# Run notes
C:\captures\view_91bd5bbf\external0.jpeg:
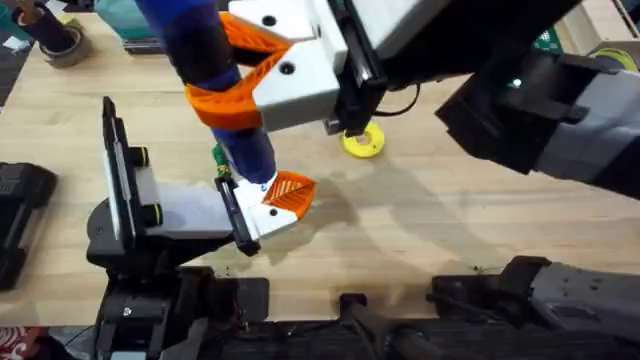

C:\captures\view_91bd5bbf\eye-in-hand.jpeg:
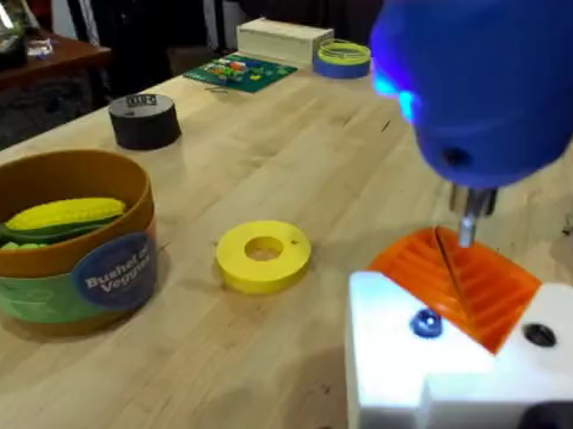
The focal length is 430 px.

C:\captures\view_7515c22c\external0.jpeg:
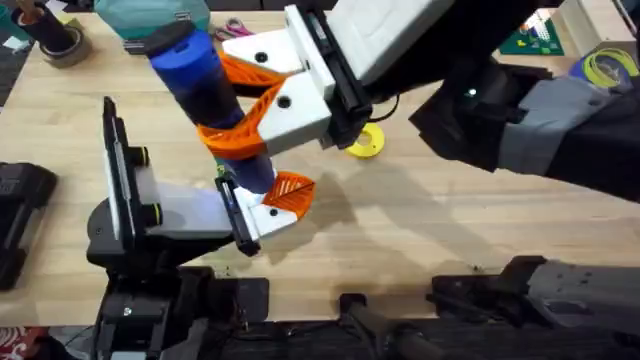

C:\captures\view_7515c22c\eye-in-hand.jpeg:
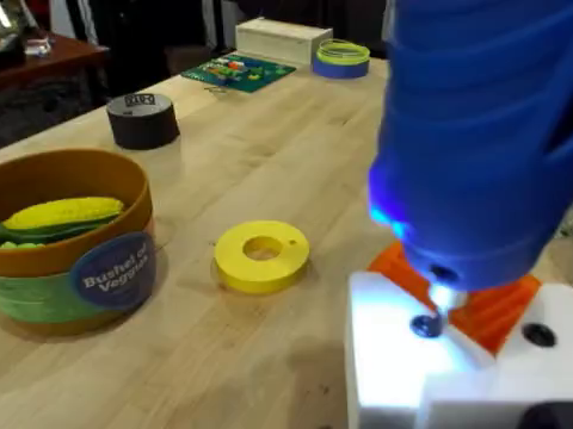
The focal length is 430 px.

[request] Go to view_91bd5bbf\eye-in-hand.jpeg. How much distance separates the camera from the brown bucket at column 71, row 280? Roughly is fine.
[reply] 297 millimetres.
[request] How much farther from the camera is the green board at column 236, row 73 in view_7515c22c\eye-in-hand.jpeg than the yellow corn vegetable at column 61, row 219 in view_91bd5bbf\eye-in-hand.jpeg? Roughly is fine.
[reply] 487 millimetres.
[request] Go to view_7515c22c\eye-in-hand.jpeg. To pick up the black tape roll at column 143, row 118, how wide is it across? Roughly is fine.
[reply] 84 millimetres.
